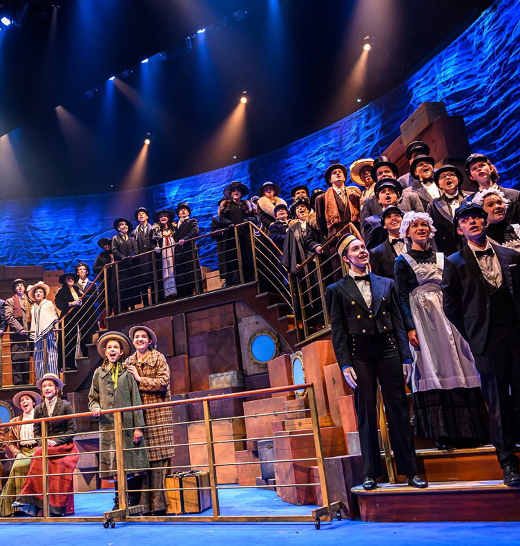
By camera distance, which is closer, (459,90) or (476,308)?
(476,308)

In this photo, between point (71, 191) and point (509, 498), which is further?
point (71, 191)

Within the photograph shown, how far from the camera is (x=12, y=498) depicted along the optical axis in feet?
18.1

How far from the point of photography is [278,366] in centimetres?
639

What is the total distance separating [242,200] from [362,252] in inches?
197

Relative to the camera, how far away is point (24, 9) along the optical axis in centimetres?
761

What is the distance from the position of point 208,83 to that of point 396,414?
991 centimetres

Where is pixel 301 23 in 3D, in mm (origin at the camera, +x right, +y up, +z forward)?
(781, 4711, 10402)

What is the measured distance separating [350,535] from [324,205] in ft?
11.7

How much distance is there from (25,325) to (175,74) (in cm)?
600

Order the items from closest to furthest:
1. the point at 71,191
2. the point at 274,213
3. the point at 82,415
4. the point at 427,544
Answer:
the point at 427,544
the point at 82,415
the point at 274,213
the point at 71,191

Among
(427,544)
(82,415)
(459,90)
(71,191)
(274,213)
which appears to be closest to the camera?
(427,544)

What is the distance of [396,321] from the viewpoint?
347 cm

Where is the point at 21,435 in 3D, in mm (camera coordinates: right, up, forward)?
(-2710, -1853, 6268)

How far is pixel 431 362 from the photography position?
3522 millimetres

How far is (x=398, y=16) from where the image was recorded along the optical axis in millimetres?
9585

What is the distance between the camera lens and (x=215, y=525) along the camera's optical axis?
12.4 ft

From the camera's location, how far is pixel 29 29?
7.72 metres

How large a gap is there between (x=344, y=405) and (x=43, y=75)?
6.73 m

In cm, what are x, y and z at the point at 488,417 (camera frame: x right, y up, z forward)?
(131, -83, 318)

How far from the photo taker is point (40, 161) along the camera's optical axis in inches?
495

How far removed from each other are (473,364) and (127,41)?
7.15m

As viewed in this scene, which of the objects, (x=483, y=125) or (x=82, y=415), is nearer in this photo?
(x=82, y=415)
